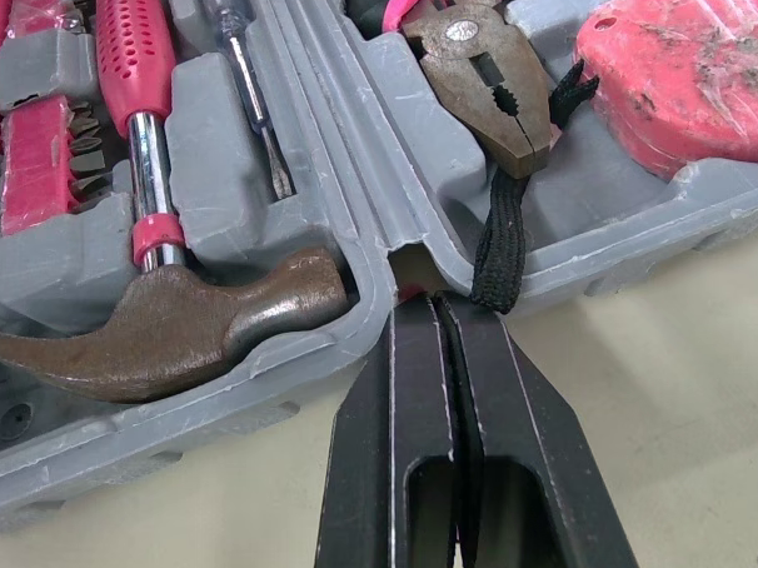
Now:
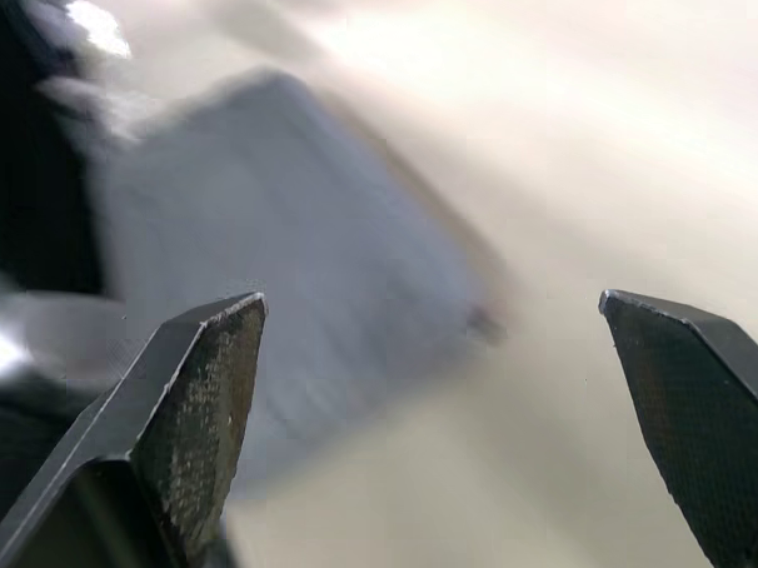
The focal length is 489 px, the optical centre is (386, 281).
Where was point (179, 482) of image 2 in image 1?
on the gripper
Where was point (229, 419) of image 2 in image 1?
on the gripper
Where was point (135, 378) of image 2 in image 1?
on the gripper
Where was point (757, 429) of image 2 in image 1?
on the gripper
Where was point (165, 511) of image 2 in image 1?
on the gripper
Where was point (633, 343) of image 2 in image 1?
on the gripper
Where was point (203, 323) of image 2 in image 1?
on the gripper
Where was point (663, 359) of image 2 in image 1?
on the gripper
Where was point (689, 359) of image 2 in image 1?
on the gripper
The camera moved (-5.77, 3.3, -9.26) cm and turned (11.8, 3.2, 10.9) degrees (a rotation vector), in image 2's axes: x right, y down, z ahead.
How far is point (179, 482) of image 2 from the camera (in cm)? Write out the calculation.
Same point in image 1: it moves with the camera, so can't triangulate
Depth ≈ 6.1 cm
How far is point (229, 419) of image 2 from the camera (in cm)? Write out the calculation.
Same point in image 1: it moves with the camera, so can't triangulate
Depth ≈ 7.7 cm
